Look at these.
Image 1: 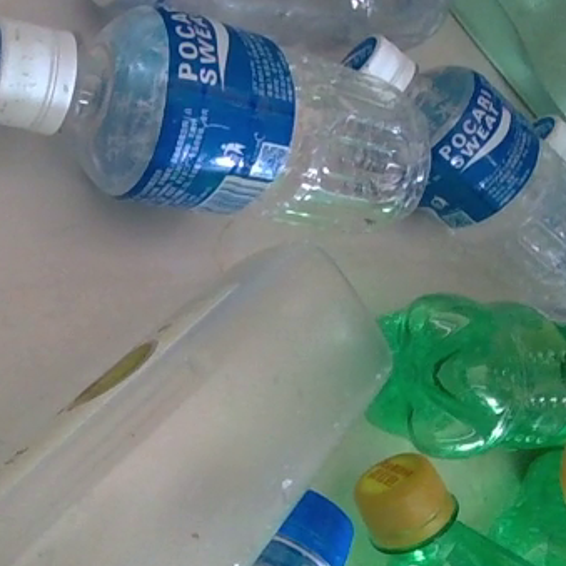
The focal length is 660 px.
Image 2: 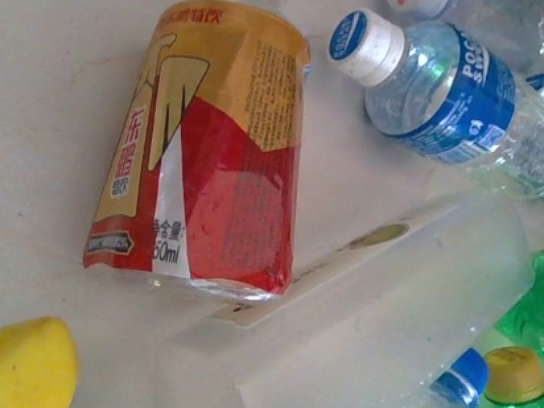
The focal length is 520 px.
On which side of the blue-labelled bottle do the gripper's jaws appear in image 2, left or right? left
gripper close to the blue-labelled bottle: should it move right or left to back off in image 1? right
